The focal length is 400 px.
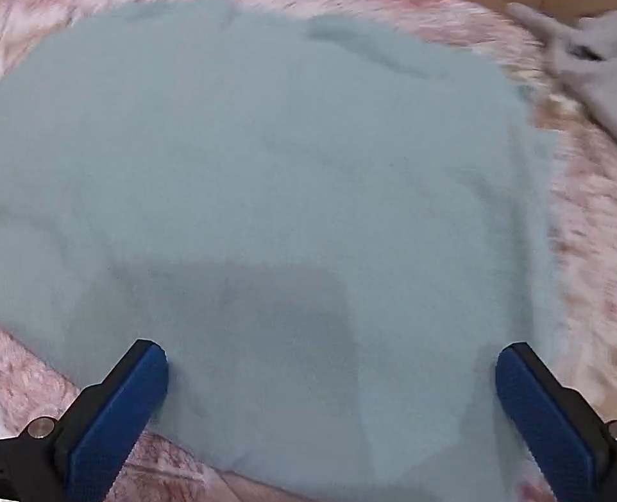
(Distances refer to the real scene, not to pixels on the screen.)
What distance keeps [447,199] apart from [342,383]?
79 mm

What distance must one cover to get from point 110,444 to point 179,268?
0.07 m

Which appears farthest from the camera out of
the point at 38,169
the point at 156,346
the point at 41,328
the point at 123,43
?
the point at 123,43

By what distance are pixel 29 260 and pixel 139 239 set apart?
5.7 cm

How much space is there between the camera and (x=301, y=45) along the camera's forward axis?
203 millimetres

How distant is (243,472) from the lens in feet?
0.35

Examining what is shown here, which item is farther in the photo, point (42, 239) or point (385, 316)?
point (42, 239)

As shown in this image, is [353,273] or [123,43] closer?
[353,273]

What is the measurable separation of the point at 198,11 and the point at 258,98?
122 millimetres

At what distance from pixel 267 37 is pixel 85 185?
13.3 cm

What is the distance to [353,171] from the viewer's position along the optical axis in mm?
153

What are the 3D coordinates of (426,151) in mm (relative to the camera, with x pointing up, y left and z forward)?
(41, -50, 158)

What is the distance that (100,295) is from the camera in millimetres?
133

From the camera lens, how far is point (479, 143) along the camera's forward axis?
161 millimetres

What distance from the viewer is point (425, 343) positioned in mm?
119

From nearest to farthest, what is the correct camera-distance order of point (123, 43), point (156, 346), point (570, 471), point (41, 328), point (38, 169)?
point (570, 471) → point (156, 346) → point (41, 328) → point (38, 169) → point (123, 43)

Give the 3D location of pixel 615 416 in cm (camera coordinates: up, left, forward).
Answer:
(-6.8, -12.0, 11.2)

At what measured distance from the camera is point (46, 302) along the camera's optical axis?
0.434ft

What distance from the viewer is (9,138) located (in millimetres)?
175

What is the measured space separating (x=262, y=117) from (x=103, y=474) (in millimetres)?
150

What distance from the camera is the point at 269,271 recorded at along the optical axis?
0.13 metres

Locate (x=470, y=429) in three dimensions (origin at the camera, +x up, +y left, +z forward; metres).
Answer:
(-0.056, -0.049, 0.106)

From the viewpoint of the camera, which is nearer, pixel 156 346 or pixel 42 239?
pixel 156 346
